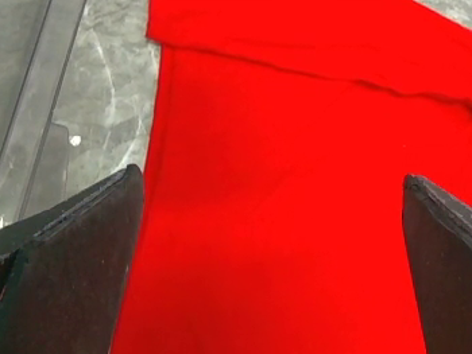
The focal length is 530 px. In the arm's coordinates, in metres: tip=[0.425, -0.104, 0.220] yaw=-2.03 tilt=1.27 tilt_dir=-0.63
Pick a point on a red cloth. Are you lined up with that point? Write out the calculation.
Red cloth: pixel (313, 85)
Spot straight below the gripper: (112, 248)
Gap right in the picture ≈ 0.136 m
Gap up in the picture ≈ 0.134 m
Picture right, in the arm's axes = (cos(yaw), sin(yaw)) = (cos(-2.03), sin(-2.03)) = (-0.443, -0.896)
Picture up, in the arm's axes = (-sin(yaw), cos(yaw)) = (0.896, -0.443)
Move = gap right * picture right + gap up * picture up = 0.136 * (-0.443, -0.896) + 0.134 * (0.896, -0.443) = (0.060, -0.181) m
New position = tip + move = (0.425, -0.104) + (0.060, -0.181) = (0.485, -0.285) m
Distance to move = sqrt(0.060^2 + (-0.181)^2) = 0.191 m
Lined up (within 0.02 m)? 0.191 >= 0.02, so no
